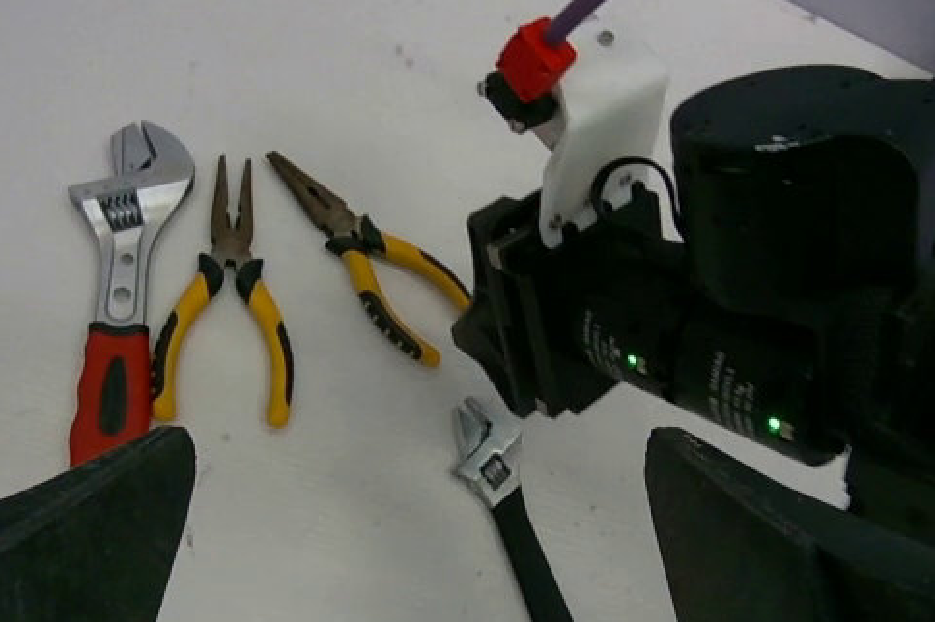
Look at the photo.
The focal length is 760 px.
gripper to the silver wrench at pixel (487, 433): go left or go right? Right, judging by the image.
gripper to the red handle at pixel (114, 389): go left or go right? Left, judging by the image.
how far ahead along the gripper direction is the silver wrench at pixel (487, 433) 0.162 m more.
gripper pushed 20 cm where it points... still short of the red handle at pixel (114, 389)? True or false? false
